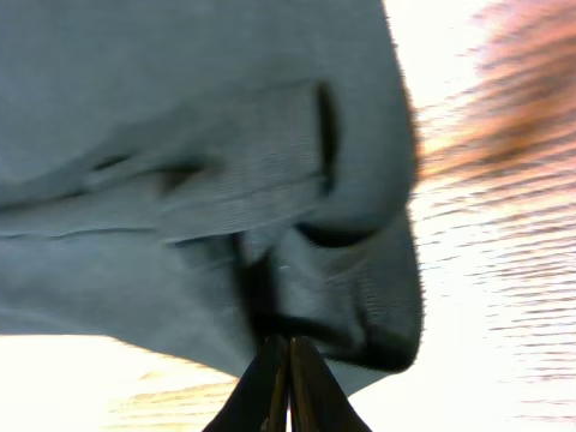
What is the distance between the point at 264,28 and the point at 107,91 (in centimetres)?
6.6

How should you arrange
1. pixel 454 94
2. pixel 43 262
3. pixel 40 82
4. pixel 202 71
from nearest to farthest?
1. pixel 454 94
2. pixel 202 71
3. pixel 40 82
4. pixel 43 262

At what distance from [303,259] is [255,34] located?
0.226 feet

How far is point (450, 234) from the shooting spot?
0.112 meters

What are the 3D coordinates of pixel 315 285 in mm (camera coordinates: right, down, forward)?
(9, 23, 130)

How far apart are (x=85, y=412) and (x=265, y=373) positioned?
266 millimetres

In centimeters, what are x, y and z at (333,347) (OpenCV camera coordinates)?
(1.6, 4.7, 13.9)

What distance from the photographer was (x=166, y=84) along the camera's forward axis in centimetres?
12.6

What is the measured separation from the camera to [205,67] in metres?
0.119

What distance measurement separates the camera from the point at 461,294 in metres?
0.119

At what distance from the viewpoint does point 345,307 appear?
0.130 metres

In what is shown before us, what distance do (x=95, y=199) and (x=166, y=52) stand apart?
0.069 metres

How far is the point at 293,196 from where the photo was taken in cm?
11.8

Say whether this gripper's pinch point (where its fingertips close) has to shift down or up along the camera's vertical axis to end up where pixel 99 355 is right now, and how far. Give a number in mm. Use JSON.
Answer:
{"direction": "down", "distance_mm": 47}

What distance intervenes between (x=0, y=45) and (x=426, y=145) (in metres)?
0.160

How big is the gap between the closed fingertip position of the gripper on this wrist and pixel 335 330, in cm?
4.5

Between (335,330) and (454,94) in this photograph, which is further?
(335,330)

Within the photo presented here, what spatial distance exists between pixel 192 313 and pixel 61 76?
0.339ft

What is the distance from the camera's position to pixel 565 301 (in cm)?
10.7

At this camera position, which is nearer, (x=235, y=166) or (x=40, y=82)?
(x=235, y=166)

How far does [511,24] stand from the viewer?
0.085 metres

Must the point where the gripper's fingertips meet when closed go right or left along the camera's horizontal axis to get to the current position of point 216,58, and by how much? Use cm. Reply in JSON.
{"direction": "left", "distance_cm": 2.1}

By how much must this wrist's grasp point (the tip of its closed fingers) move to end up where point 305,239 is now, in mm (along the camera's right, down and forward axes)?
(6, -27, 29)

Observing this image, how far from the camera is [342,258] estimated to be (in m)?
0.122

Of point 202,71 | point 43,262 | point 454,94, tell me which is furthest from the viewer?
point 43,262

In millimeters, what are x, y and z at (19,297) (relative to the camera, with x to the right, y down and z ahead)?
(-140, 42, 202)

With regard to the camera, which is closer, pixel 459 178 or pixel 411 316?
pixel 459 178
